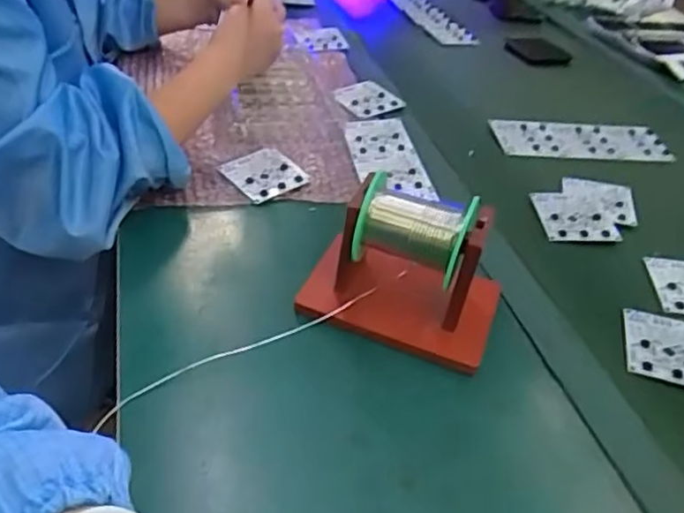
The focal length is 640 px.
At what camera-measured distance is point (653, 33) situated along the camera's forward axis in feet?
3.853

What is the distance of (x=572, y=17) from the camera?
3.923 ft

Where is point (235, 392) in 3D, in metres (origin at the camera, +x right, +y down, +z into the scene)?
(-0.069, 0.088, 0.407)

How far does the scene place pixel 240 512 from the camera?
35.3 cm

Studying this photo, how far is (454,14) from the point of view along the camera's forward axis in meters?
1.199

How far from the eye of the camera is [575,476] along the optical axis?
0.406 m

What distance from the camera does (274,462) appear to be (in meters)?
0.378

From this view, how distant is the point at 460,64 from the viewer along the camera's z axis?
104.0 cm

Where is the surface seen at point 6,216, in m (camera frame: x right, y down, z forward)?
(-0.282, -0.033, 0.516)

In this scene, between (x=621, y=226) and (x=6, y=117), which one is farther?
(x=621, y=226)

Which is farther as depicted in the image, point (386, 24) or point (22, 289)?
point (386, 24)

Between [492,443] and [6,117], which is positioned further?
[6,117]

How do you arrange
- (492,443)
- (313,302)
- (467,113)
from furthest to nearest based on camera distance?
(467,113) → (313,302) → (492,443)

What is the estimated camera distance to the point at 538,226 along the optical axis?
633mm

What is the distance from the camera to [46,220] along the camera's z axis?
512 mm

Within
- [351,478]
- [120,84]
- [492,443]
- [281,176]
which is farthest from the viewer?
[281,176]

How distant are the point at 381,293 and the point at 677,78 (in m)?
0.748

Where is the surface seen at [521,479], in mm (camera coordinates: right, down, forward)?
(109, 137, 400)

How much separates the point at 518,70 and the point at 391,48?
21.2 cm

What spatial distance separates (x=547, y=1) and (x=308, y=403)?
1101 millimetres

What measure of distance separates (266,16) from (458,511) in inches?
20.49

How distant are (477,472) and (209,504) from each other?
0.540 feet

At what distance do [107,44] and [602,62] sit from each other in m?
0.733
